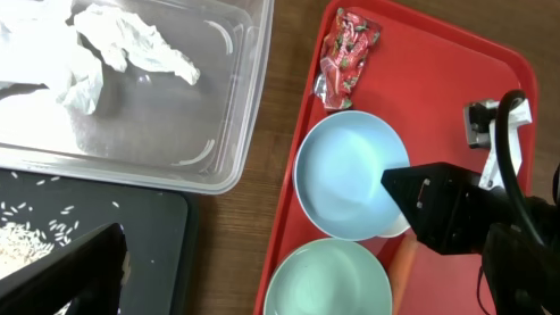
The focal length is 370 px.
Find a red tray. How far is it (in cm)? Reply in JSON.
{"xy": [437, 67], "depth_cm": 45.1}
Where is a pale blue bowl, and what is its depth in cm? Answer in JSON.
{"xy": [351, 147], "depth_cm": 39.7}
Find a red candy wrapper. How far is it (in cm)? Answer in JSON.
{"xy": [351, 38], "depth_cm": 40.6}
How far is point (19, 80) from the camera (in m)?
0.30
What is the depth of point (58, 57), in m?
0.30
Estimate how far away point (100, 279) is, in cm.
8.3
